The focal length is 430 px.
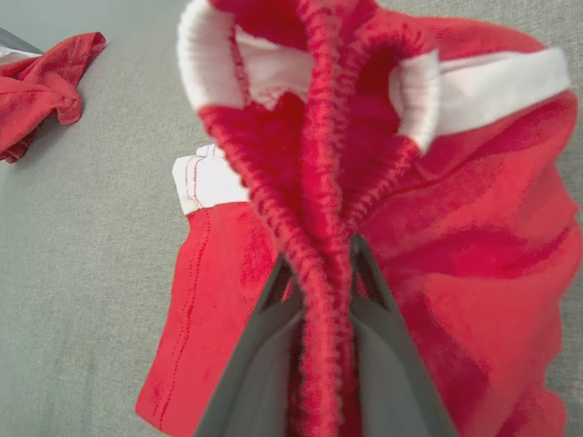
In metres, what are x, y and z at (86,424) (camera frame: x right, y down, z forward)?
(-0.139, 0.141, 0.294)

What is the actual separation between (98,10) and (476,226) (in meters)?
0.94

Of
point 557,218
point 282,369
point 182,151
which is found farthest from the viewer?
point 182,151

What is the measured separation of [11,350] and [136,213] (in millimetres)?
199

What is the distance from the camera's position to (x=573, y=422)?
0.13m

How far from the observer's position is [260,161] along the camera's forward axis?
0.293 ft

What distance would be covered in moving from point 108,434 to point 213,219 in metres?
0.16

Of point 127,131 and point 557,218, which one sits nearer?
point 557,218

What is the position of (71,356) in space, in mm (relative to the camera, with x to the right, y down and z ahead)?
(-166, 104, 327)

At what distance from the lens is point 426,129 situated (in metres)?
0.10

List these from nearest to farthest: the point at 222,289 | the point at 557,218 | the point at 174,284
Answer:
the point at 557,218, the point at 222,289, the point at 174,284

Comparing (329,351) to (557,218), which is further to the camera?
(557,218)

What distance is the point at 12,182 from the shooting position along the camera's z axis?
0.53 m

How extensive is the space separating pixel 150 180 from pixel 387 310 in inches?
10.97

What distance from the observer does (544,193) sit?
0.13 m

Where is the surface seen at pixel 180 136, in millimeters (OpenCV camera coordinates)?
(-82, -61, 318)

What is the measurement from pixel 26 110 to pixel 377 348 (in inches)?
19.46

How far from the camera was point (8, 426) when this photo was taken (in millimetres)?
369

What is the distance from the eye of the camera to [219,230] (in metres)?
0.23

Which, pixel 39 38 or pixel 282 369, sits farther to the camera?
pixel 39 38

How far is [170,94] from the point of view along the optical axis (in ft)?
1.15

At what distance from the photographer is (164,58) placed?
0.38 m

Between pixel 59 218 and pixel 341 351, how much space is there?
0.40m
